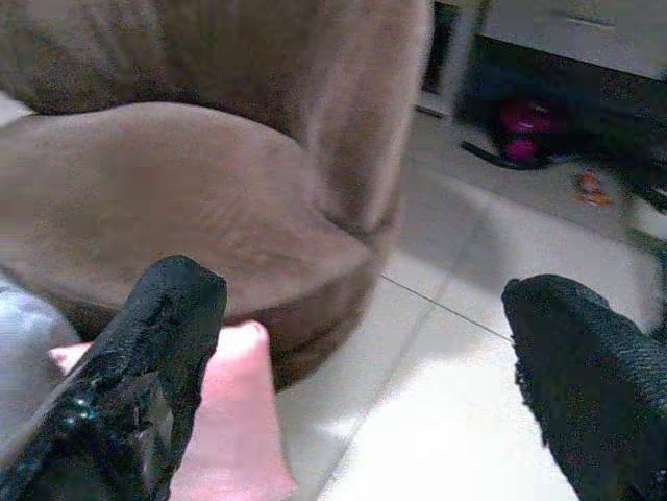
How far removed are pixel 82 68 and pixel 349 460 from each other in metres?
0.926

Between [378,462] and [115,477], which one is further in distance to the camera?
[378,462]

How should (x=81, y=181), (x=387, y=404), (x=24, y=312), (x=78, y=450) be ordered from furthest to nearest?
(x=387, y=404)
(x=81, y=181)
(x=24, y=312)
(x=78, y=450)

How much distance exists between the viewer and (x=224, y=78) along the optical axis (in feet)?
2.867

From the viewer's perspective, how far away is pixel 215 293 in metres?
0.093

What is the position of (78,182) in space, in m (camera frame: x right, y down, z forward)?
(-0.400, -0.104, 0.667)

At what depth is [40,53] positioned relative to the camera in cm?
80.3

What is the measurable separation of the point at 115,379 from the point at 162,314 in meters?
0.012

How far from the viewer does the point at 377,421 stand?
33.02 inches

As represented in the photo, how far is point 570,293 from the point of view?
0.280 feet

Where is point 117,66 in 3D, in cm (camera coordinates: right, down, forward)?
(-44.5, -37.7, 87.5)

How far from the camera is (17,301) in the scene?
0.561m

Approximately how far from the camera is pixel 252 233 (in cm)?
62.3

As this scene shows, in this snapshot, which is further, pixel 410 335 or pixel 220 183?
pixel 410 335

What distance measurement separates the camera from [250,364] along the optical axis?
0.521 meters

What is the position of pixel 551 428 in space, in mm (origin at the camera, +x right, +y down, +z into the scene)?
(43, 36, 83)

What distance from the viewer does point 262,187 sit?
0.702m

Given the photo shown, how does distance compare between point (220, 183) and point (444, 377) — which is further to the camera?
point (444, 377)

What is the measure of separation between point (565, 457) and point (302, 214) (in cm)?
60.4

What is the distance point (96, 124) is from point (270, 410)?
0.645 m

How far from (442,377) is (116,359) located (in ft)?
3.060

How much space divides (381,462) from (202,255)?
0.512m

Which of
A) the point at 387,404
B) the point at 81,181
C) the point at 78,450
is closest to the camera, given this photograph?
the point at 78,450
